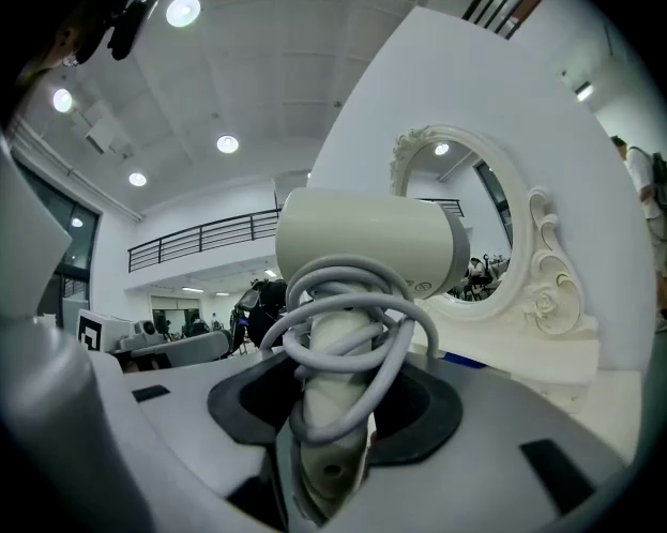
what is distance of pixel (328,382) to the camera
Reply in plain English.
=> Roughly 0.3 feet.
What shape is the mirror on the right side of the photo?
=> Oval
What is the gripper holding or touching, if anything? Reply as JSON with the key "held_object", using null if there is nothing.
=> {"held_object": "hair dryer"}
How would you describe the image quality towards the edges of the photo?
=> The edges are darkened and distorted by a wide fisheye lens.
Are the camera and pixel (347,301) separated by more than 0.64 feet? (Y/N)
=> N
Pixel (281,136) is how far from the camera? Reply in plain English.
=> Somewhere near 12.1 feet.
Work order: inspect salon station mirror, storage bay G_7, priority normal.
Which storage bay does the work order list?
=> G_7
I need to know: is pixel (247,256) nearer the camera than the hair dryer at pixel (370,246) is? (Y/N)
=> N
